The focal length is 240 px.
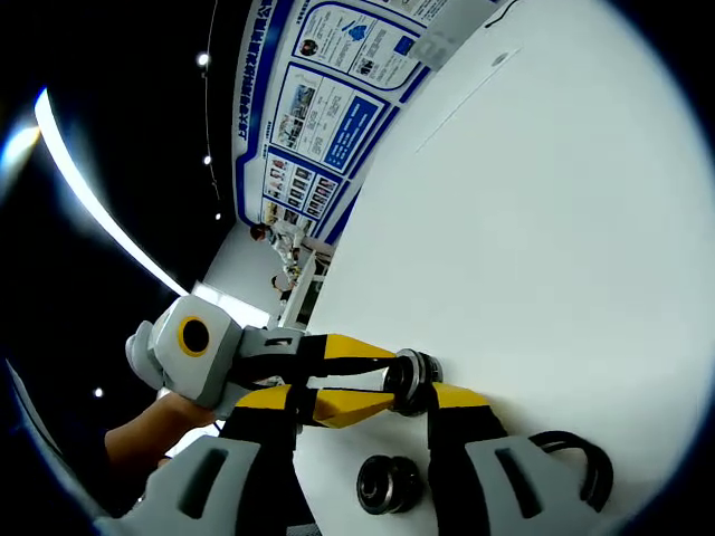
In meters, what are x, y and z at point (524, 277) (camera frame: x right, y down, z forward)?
(0.083, 0.001, 0.101)

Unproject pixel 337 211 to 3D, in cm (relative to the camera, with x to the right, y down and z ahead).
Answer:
(-35.2, -94.8, 335.9)

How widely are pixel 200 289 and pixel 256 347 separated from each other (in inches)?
177.40

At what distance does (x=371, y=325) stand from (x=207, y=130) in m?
3.253

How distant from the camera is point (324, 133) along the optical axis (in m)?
2.194

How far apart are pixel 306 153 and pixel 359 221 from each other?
240.0cm

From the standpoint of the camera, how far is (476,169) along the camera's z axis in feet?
0.601

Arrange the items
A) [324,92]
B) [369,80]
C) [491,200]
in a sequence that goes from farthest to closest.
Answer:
1. [324,92]
2. [369,80]
3. [491,200]

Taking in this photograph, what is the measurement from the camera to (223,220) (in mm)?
3948

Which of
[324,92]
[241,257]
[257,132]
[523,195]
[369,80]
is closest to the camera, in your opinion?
[523,195]

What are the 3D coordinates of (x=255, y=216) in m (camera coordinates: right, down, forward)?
(-1.945, -1.100, 3.905)

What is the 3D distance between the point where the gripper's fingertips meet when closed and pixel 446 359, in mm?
49

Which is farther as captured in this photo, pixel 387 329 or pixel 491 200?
pixel 387 329

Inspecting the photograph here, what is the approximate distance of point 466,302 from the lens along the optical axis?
13.7cm

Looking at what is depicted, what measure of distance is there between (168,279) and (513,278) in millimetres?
3787

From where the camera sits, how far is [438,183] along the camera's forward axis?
0.819 ft

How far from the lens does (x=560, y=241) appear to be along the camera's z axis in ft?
0.277

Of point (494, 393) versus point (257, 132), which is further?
point (257, 132)

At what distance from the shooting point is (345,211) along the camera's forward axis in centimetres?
332.2

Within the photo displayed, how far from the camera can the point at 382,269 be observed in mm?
301

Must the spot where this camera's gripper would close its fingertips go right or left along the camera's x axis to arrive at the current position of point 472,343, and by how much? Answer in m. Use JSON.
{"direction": "right", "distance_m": 0.057}

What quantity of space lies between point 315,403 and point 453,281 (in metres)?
0.121

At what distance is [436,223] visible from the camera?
21.7 centimetres

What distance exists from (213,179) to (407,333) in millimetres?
3978

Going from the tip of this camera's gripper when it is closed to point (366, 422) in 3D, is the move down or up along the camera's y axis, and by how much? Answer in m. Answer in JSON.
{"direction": "down", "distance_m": 0.062}

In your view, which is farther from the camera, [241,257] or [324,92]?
[241,257]

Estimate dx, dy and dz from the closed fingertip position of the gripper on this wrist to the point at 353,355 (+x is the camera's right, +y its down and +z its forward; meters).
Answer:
(-0.009, -0.012, 0.018)
